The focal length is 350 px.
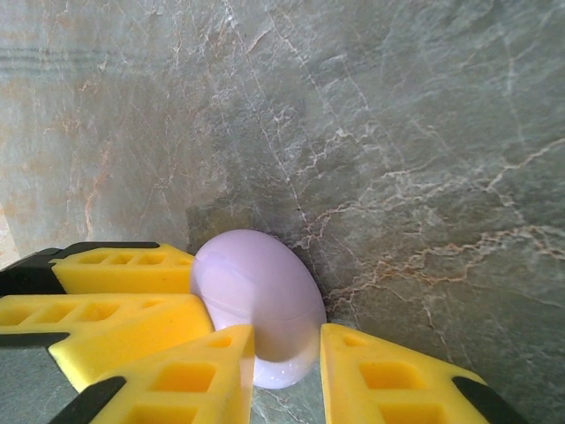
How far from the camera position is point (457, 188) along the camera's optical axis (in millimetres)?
67

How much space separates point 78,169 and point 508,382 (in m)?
0.253

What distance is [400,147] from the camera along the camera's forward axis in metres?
0.073

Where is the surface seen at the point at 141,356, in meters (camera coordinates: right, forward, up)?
(-0.039, 0.093, -0.040)

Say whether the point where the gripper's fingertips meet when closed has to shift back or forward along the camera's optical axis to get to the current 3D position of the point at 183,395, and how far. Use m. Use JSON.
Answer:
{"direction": "back", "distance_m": 0.036}

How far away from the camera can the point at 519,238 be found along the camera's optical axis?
0.062 meters

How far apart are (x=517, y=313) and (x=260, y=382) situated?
0.070 m

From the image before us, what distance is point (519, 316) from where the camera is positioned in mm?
66

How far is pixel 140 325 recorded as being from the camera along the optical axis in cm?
9.3

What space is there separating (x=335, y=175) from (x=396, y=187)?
1.7 centimetres

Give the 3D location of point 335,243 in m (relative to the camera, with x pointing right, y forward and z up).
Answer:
(0.013, 0.093, -0.009)

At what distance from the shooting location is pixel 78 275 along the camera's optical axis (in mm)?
123

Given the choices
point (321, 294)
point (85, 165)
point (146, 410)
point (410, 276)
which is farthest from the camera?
point (85, 165)

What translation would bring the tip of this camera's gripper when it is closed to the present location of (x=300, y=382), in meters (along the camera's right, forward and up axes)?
(0.005, 0.027, -0.026)

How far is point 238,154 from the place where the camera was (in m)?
0.111

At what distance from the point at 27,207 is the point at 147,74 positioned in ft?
1.208

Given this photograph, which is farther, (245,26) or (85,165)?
(85,165)

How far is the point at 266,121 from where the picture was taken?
0.099 meters

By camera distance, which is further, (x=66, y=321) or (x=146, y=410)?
(x=66, y=321)

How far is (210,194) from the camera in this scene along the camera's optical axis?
128 millimetres

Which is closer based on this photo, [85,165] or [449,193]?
[449,193]

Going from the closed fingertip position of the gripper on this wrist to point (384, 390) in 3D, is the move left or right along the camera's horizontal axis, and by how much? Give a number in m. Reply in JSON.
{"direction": "right", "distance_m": 0.017}

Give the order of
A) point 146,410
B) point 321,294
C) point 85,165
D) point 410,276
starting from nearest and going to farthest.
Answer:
point 146,410 < point 410,276 < point 321,294 < point 85,165

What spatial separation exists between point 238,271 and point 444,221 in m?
0.054

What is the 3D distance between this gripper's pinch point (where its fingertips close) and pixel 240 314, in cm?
1.4

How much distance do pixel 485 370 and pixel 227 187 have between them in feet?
0.291

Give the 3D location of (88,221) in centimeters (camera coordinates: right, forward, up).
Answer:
(-14.0, 24.4, -0.9)
